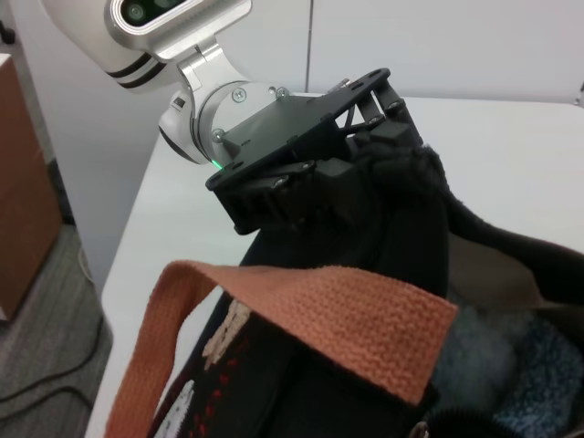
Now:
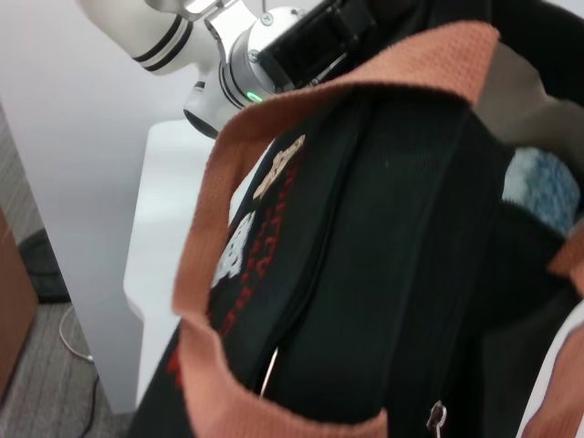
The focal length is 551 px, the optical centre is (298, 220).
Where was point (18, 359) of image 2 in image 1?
[35, 276]
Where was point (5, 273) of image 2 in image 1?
[32, 192]
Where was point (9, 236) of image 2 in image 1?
[39, 156]
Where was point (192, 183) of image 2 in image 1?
[200, 175]
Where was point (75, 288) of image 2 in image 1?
[86, 235]
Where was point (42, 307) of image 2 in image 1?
[66, 227]
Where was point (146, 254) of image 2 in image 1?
[132, 256]
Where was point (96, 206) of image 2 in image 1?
[112, 162]
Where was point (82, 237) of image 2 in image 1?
[96, 189]
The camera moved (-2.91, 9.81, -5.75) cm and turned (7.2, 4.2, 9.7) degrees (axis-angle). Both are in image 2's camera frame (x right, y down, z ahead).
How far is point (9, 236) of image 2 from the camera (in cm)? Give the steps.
In image 1: (39, 156)
Lens distortion: small
With the camera's turn undone = (39, 156) rotated by (-7.2, -4.2, -9.7) degrees = (-13, 274)
Shift in y = 274 - 236 = 38 px
Pixels from centre = 274 - 220 = 54 px
Depth = (focal length × move down - pixels from centre × move ahead) / shift = (551 × 9.81 - 54 × (-5.75)) / 38 = (5405.31 - (-310.5)) / 38 = 5715.81 / 38 = 150.4 cm
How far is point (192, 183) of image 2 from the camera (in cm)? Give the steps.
In image 1: (200, 175)
Lens distortion: small
With the camera's turn undone = (200, 175) rotated by (-7.2, -4.2, -9.7) degrees = (157, 265)
Shift in y = 265 - 183 = 82 px
Pixels from centre = 265 - 220 = 45 px
Depth = (focal length × move down - pixels from centre × move ahead) / shift = (551 × 9.81 - 45 × (-5.75)) / 82 = (5405.31 - (-258.75)) / 82 = 5664.06 / 82 = 69.1 cm
